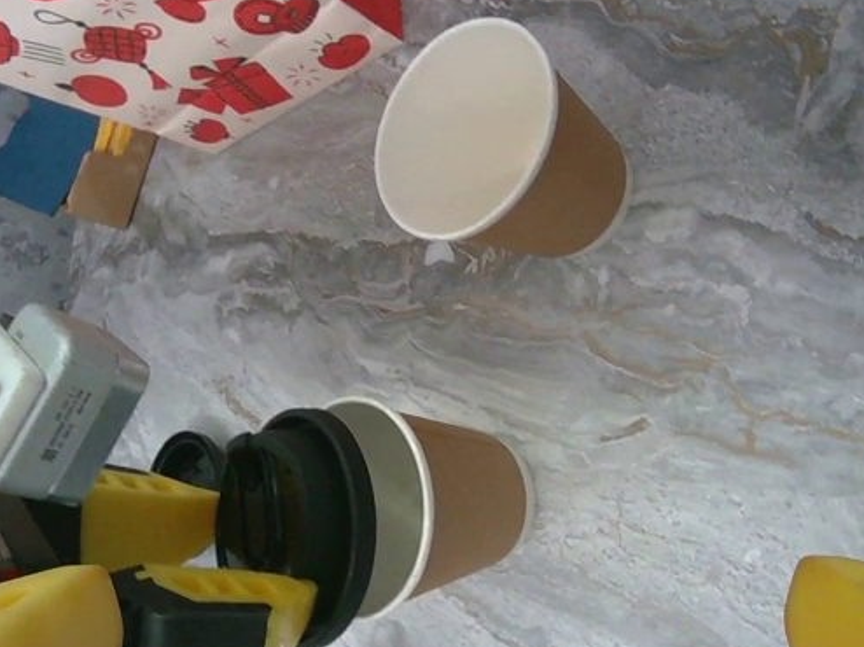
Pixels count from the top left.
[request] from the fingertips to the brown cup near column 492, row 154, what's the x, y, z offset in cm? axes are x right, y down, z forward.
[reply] (2.0, -12.1, 22.7)
